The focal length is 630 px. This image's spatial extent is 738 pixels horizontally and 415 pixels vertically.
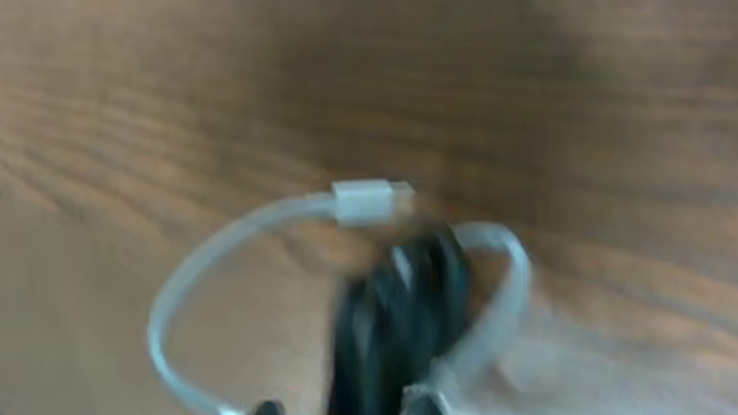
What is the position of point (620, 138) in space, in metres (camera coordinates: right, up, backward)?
(0.087, 0.024, -0.226)

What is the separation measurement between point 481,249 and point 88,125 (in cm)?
24.6

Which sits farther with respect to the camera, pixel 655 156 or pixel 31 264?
pixel 31 264

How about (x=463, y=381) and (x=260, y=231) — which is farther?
(x=260, y=231)

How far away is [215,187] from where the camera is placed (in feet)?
1.01

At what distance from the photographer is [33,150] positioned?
38.1 centimetres

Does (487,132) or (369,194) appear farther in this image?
(369,194)

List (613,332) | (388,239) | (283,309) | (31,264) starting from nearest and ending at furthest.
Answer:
(613,332) < (388,239) < (283,309) < (31,264)

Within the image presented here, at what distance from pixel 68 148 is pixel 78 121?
0.057 ft

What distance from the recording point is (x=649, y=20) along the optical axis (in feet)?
0.74

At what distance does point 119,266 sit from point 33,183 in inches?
3.76

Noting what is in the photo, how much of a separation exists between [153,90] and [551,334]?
0.24 m

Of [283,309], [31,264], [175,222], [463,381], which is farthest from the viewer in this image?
[31,264]

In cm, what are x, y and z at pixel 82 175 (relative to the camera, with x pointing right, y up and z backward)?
(-16.8, 1.9, -35.8)

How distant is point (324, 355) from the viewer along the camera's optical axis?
0.27 metres

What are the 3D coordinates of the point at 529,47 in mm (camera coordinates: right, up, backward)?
(60, 60, -244)

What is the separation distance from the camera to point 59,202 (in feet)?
1.20

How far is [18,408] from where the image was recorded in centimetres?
36.6

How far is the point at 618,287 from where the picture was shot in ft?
0.72

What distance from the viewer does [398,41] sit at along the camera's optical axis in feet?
0.89

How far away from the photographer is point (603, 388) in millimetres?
219

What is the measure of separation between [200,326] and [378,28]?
0.540 feet

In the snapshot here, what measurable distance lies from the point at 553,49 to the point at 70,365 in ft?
0.99
